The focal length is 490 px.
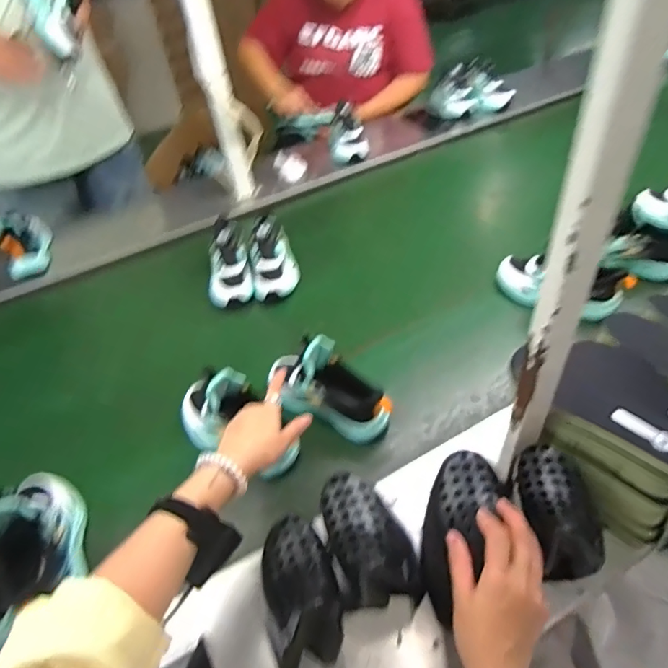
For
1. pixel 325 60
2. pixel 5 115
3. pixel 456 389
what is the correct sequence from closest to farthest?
pixel 456 389, pixel 5 115, pixel 325 60

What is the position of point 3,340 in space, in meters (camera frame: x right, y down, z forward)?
(-0.619, 0.013, 0.920)

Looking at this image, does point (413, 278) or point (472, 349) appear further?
point (413, 278)

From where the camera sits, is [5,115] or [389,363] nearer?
[389,363]

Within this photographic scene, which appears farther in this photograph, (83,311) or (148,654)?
(83,311)

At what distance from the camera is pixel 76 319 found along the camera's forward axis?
94.5cm

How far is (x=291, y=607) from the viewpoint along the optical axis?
0.463 m

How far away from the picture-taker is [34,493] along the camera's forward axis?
2.183 feet

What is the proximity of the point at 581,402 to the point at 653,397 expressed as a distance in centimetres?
8.9

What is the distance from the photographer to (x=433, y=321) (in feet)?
2.991

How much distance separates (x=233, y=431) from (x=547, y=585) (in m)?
0.415

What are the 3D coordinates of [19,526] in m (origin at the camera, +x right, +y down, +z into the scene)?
(-0.380, 0.232, 0.592)

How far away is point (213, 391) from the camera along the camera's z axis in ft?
2.162

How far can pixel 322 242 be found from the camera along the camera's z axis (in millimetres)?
1096

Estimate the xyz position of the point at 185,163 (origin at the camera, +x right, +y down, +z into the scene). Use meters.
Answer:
(-0.596, -0.686, 1.971)

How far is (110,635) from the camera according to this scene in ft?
1.244

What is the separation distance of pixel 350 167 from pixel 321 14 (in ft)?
1.913

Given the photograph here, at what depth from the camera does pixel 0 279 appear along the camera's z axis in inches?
42.06

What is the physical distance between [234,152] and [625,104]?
3.214 ft

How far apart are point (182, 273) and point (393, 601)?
72.6 centimetres

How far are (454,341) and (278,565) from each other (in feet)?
1.643

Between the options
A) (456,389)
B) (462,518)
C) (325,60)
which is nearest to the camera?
(462,518)

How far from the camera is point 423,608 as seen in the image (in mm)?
565
